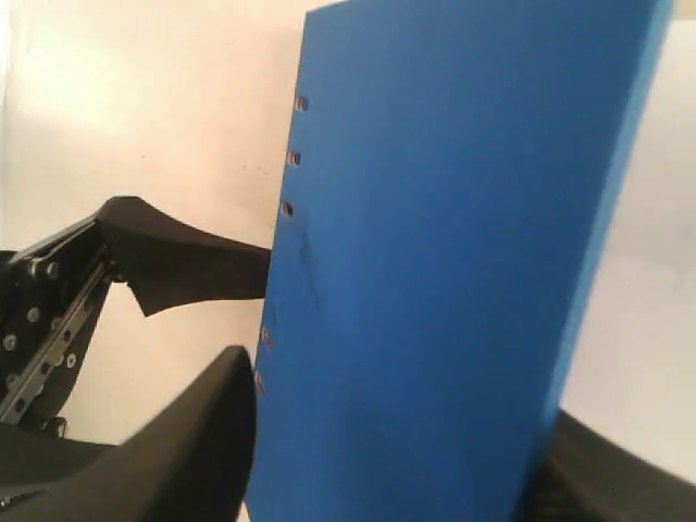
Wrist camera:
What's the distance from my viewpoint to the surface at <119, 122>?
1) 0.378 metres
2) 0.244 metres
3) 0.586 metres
1)
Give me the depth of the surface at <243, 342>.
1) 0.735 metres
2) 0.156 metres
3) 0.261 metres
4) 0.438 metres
3)
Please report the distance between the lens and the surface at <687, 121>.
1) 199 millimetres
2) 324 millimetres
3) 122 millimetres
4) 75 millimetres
3)
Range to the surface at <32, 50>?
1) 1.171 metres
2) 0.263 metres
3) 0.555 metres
3)
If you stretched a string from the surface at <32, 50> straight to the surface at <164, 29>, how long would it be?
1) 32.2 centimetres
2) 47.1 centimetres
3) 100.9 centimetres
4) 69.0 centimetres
1)
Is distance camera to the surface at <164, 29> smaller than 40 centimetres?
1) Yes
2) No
1)
